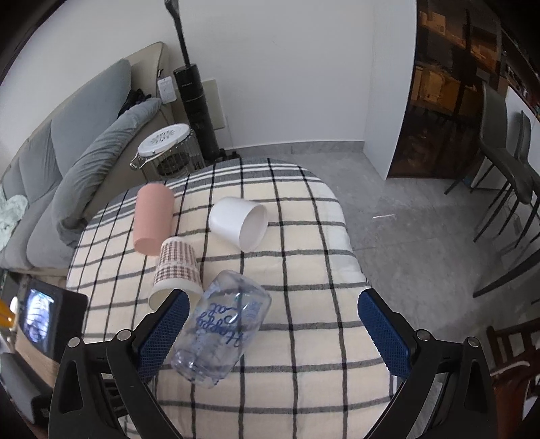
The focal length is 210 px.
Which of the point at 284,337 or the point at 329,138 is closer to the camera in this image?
the point at 284,337

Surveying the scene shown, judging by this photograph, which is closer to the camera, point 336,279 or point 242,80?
point 336,279

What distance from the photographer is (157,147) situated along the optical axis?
48.1cm

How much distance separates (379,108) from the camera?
3.082 ft

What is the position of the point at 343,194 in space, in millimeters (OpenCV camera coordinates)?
(375, -199, 1040)

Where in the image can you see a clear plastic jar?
(223, 338)

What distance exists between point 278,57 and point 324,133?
1.894 ft

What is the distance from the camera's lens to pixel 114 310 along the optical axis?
245 mm

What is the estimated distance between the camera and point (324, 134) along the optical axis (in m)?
1.219

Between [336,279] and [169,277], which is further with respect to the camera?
[336,279]

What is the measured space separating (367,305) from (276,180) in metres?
0.327

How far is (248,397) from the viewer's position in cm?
17.7

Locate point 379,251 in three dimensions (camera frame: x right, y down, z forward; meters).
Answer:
(0.464, 0.082, 0.816)

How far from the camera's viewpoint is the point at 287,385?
0.605 feet

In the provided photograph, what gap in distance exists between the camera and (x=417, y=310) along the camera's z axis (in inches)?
24.69

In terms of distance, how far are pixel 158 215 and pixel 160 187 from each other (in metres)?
0.057

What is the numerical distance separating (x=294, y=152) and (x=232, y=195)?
1.059m

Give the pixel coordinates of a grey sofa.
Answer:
(68, 162)

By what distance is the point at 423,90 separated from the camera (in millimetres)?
698
